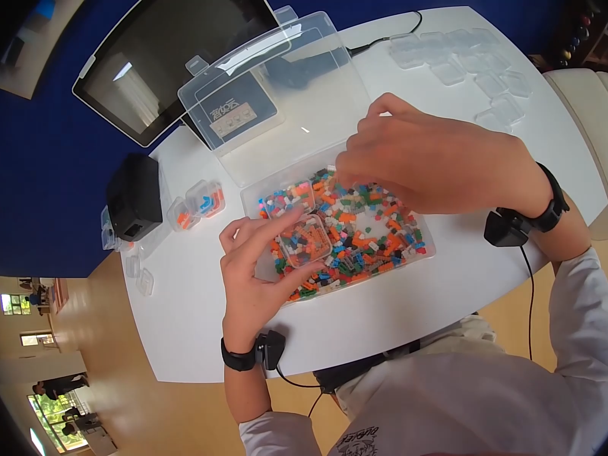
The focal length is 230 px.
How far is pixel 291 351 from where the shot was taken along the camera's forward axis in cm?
33.4

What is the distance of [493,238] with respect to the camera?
167 mm

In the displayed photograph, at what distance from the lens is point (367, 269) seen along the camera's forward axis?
300 mm

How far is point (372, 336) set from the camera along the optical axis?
0.297 metres

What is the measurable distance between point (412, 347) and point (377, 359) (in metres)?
0.075

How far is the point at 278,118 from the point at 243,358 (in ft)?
1.283

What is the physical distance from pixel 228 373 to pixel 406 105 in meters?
0.426

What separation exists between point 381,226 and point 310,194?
0.112 meters

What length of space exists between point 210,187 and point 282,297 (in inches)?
9.89

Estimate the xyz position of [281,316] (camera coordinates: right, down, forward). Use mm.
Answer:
(-36, 137, 342)

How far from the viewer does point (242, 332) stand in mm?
266

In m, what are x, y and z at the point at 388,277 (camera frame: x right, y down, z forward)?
(0.112, 0.066, 0.290)

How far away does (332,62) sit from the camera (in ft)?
1.153

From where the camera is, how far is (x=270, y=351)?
11.70 inches

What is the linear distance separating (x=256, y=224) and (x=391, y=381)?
1.064 ft

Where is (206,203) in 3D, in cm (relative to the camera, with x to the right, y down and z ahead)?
(-17.0, -4.2, 38.0)

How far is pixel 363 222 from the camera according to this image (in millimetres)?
319

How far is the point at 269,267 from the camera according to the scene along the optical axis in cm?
33.9
